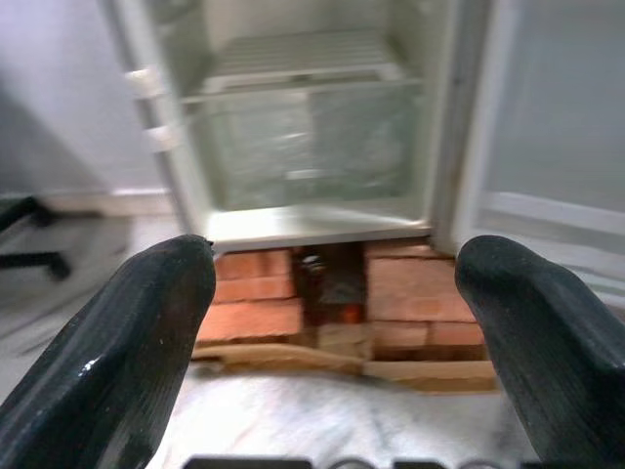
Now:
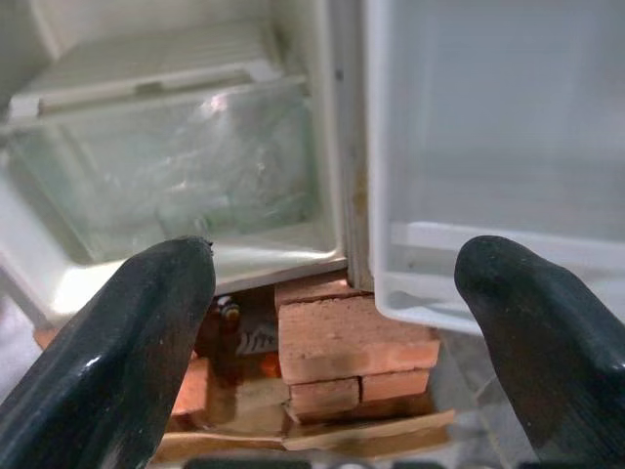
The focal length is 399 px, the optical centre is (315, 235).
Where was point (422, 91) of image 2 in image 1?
[524, 98]
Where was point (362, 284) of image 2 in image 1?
[443, 248]
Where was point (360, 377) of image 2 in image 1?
[430, 322]
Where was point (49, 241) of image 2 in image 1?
[204, 187]
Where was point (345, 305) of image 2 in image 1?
[425, 264]
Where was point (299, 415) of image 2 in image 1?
[374, 348]
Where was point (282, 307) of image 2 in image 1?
[373, 260]
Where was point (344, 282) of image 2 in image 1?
[425, 247]
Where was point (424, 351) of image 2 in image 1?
hidden
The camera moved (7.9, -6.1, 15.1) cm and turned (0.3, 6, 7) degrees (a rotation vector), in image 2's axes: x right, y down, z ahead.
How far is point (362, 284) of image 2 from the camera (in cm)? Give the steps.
Match in image 1: (443, 248)
Lens distortion: small
With the camera's turn undone = (443, 248) rotated by (-0.3, -6, -7) degrees = (399, 237)
Shift in y = 237 - 284 = -47 px
Pixels from centre = 237 - 235 = 2 px
Depth = (focal length × move down - pixels from centre × move ahead) / shift = (399 × (-6.1) - 2 × 15.1) / (-47) = (-2433.9 - 30.2) / (-47) = -2464.1 / (-47) = 52.4 cm
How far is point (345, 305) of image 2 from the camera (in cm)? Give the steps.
Match in image 1: (425, 264)
Lens distortion: small
With the camera's turn undone = (425, 264) rotated by (-0.3, -6, -7) degrees = (384, 255)
Shift in y = 255 - 305 = -50 px
Pixels from centre = 255 - 235 = 20 px
Depth = (focal length × move down - pixels from centre × move ahead) / shift = (399 × (-6.1) - 20 × 15.1) / (-50) = (-2433.9 - 302) / (-50) = -2735.9 / (-50) = 54.7 cm
